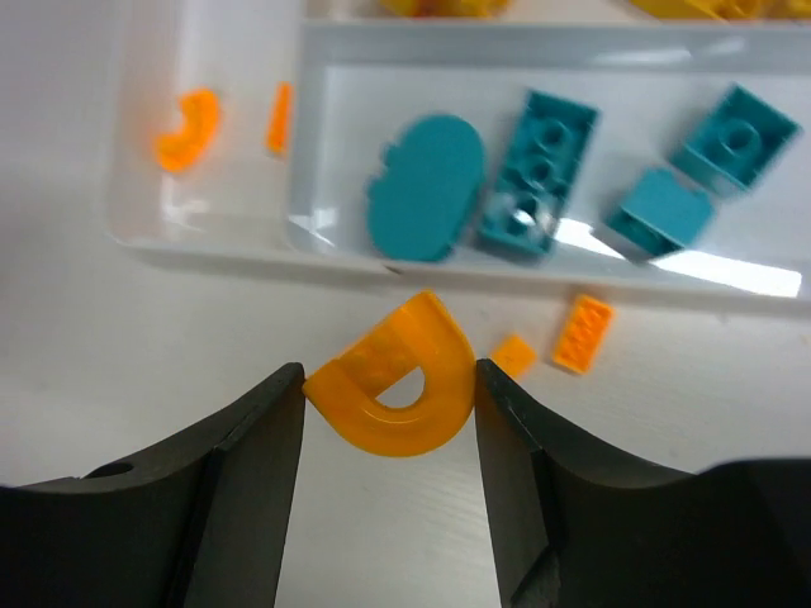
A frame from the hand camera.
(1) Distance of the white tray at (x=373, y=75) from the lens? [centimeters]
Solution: Somewhere near 24.2 cm.
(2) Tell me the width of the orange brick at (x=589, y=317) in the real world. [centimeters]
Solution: Best guess: 1.7 cm.
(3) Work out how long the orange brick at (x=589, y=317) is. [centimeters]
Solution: 3.3 cm, roughly.
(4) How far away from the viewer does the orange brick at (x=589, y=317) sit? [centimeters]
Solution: Depth: 22.4 cm.
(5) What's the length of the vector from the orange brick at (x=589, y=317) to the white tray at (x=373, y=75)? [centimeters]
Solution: Around 15.4 cm, point to point.
